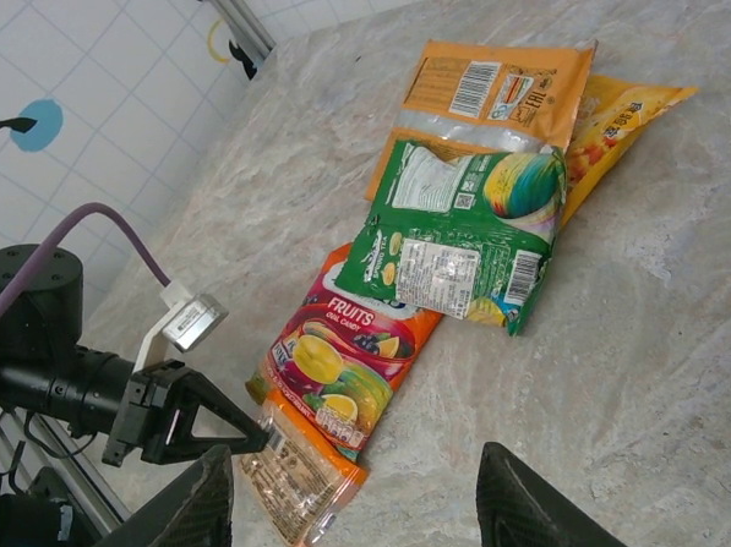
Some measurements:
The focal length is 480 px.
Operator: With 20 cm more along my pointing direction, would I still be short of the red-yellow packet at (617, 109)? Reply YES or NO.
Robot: YES.
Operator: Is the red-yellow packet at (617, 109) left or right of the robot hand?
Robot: Right.
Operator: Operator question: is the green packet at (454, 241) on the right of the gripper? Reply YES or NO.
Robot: YES.
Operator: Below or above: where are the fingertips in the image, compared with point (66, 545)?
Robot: Above.
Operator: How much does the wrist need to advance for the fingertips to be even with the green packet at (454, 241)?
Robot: About 24.9 cm.
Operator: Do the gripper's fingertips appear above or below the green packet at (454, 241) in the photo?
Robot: Below.
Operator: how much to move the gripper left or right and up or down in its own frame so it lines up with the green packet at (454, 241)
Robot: Right 7.1 cm and down 4.1 cm.
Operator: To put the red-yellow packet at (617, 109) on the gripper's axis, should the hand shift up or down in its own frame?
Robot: Up.
